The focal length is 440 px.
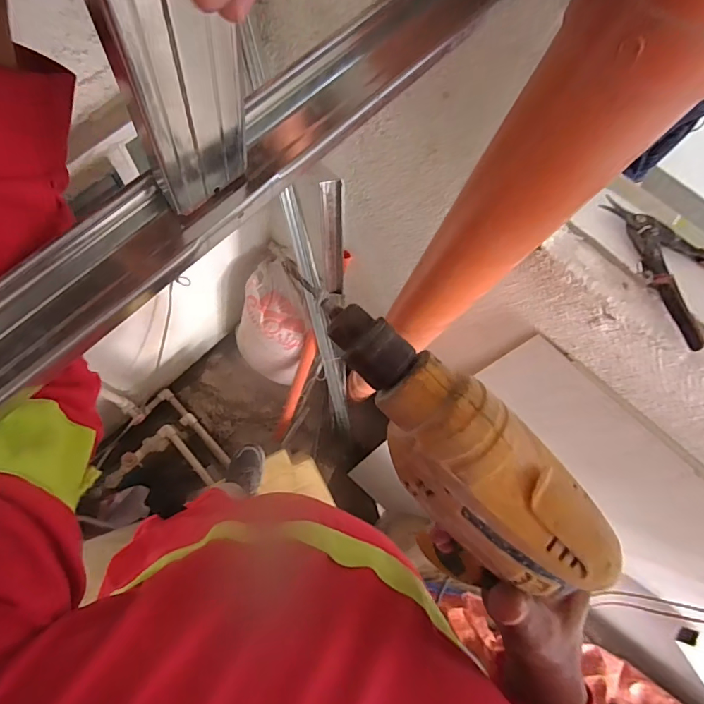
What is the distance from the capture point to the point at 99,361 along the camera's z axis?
1.29 meters

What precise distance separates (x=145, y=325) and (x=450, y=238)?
3.554 ft

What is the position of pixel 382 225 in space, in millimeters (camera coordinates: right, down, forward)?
(56, -278, 944)

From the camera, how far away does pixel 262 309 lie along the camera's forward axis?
1399 millimetres

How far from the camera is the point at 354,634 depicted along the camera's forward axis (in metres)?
0.26

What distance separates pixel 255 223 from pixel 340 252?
0.50 meters

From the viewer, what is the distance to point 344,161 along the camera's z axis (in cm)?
83.6

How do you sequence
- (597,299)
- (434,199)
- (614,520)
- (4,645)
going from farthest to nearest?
(614,520) > (434,199) > (597,299) > (4,645)

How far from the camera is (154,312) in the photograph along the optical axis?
1294 mm

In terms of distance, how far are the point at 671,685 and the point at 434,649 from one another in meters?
1.36

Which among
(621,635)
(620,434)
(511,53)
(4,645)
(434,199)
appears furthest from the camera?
(621,635)

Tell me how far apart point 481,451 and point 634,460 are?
79.5cm

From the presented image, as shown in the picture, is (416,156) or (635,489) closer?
(416,156)

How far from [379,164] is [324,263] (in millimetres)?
342

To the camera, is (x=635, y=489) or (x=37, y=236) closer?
(x=37, y=236)

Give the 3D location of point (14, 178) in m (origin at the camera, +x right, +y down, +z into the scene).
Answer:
(-0.139, -0.072, 0.159)

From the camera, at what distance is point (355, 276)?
1.08 meters

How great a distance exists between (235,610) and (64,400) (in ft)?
0.48

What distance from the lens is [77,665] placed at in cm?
15.3

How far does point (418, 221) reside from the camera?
2.794 feet

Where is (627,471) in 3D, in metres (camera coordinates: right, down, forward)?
(0.500, 0.214, 0.921)

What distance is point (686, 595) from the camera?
1.12 metres

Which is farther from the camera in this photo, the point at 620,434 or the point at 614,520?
the point at 614,520
